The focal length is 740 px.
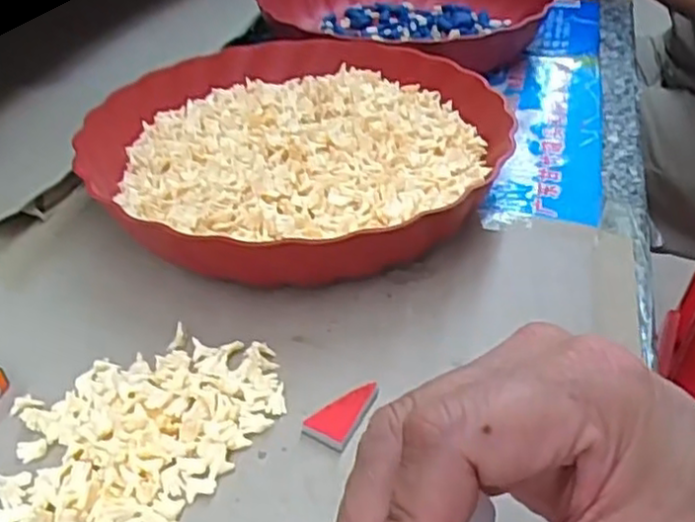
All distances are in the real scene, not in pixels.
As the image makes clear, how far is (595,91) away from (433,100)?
0.515ft

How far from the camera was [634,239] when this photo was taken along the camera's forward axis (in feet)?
1.39

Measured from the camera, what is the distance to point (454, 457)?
15.8cm

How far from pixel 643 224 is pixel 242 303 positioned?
0.798 ft

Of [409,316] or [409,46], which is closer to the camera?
[409,316]

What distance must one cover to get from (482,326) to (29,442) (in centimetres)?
21.0

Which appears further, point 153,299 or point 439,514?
point 153,299

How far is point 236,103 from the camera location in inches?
19.60

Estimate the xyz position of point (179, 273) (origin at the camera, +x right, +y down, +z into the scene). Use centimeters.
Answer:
(-8.6, 0.6, 37.6)

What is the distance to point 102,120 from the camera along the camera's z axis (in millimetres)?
442

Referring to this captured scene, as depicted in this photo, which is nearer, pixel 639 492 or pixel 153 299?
pixel 639 492

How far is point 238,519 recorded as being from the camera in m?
0.27

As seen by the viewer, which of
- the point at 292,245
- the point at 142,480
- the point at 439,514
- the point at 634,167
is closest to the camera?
the point at 439,514

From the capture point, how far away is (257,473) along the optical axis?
11.33 inches

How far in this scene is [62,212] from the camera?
1.456ft

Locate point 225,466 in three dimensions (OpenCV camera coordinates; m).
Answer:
(-0.048, 0.080, 0.288)

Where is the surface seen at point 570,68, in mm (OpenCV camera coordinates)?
(182, -157, 600)

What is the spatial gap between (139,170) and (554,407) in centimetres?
33.5

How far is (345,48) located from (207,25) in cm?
30.9

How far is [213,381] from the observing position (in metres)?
0.32

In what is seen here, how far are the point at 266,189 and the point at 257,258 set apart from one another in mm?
78

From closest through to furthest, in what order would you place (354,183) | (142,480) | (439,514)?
(439,514)
(142,480)
(354,183)

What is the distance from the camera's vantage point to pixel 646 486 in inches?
6.66
